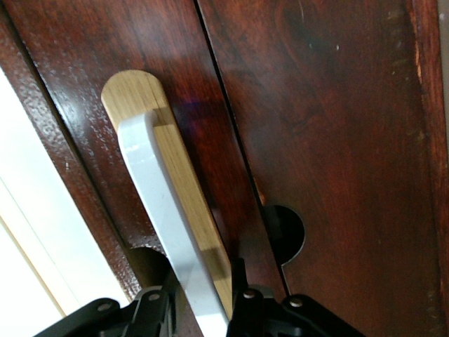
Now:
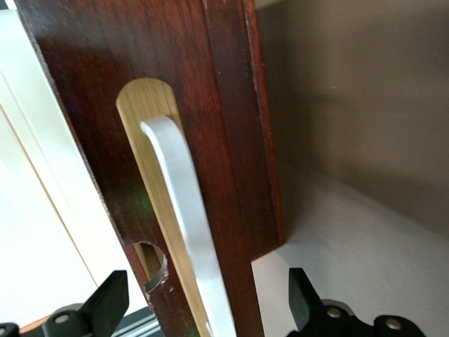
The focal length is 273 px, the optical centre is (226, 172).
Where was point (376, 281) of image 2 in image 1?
out of view
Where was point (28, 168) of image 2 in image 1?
[7, 242]
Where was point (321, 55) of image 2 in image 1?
out of view
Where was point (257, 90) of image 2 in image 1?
[424, 79]
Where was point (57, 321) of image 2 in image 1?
on the gripper
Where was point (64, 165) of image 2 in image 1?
[61, 236]
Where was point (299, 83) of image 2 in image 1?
out of view
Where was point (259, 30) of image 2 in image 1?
out of view
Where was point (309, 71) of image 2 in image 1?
out of view
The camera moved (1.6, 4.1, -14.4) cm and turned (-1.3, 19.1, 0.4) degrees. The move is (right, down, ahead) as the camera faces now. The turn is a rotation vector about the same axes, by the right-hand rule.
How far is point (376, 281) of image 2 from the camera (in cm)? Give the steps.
Same point in image 1: out of view, so can't triangulate
Depth by eye ≈ 25.0 cm
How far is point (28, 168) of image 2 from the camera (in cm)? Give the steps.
Same point in image 1: (7, 242)
Lens distortion: small
Without the rotation = (7, 242) rotated by (1.3, -19.1, -0.4) degrees = (-204, 269)
Shift in x = -204 - 28 = -232 px
Pixels from centre = -204 - 226 = -430 px
Depth = (focal length · move right - pixels from centre · move ahead) / shift = (273 · 1.6 - (-430) · (-14.4)) / (-232) = (436.8 - 6192) / (-232) = -5755.2 / (-232) = 24.8 cm
